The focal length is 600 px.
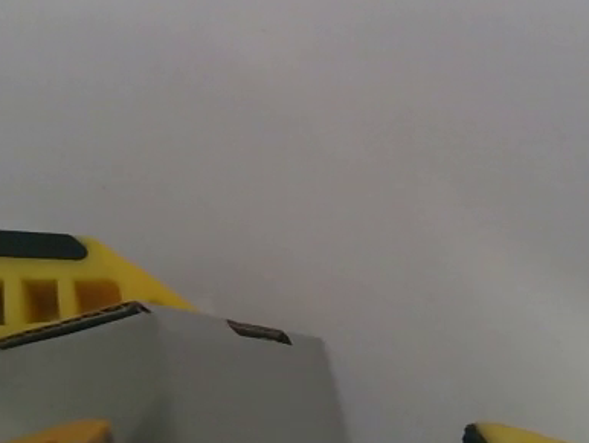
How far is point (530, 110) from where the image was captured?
0.616 ft

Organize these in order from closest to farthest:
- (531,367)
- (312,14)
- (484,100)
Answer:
(531,367) < (484,100) < (312,14)

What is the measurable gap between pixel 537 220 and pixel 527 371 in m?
0.04

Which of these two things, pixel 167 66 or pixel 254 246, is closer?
pixel 254 246

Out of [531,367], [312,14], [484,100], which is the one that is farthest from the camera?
[312,14]

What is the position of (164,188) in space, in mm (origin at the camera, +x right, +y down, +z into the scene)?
(-51, -13, 232)

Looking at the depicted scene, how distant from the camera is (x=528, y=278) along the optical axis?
0.585 ft

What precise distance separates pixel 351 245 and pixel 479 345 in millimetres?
51

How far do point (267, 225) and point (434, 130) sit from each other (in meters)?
0.07

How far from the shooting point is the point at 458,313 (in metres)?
0.18

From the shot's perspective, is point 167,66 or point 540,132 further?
point 167,66

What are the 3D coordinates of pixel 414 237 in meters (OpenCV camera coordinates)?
(0.039, 0.005, 0.193)

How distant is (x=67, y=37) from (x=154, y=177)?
0.287 ft

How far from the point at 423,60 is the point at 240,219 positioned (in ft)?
0.28

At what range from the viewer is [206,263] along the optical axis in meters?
0.22

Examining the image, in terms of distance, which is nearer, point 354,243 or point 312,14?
point 354,243

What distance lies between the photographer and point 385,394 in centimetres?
18.7

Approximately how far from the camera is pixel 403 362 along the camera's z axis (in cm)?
18.6

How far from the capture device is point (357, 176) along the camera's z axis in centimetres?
20.4

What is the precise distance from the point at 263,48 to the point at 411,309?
11.3cm

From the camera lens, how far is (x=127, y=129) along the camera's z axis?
245 mm

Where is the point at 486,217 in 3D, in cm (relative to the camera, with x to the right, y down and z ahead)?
(5.9, -0.1, 18.6)

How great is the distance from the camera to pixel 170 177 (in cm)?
23.2
